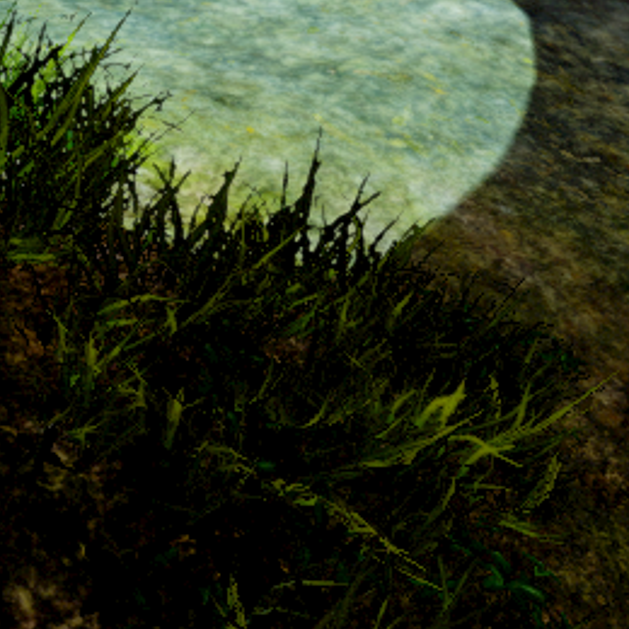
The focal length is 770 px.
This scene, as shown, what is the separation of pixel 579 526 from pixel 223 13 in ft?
11.9

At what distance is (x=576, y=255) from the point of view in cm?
300

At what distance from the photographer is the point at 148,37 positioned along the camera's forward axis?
4.01 meters

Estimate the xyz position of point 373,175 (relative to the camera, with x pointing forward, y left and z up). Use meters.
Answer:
(3.04, -0.22, 0.53)

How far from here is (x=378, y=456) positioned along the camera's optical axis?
1.61m

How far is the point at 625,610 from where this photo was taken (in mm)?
1802

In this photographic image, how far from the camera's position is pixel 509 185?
3.27 m

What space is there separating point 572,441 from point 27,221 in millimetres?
1555

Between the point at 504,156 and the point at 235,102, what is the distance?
1189mm

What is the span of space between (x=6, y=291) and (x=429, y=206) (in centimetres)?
182

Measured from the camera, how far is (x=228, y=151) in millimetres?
2894

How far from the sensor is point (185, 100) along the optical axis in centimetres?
318

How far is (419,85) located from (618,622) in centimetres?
279

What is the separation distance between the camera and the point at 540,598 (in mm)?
1570

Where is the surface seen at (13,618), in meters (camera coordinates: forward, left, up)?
(1.06, 0.43, -0.44)

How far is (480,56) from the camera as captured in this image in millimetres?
4375

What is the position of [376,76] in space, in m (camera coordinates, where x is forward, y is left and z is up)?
(3.85, -0.28, 1.15)
